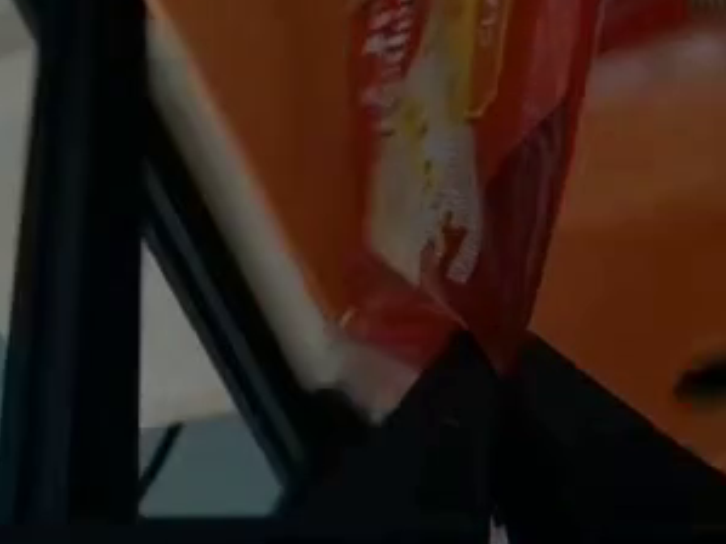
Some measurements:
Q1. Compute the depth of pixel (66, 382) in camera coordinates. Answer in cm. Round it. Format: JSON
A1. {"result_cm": 16}

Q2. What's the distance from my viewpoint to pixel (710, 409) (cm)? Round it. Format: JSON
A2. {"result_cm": 18}

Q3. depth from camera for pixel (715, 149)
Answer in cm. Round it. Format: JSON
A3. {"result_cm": 24}

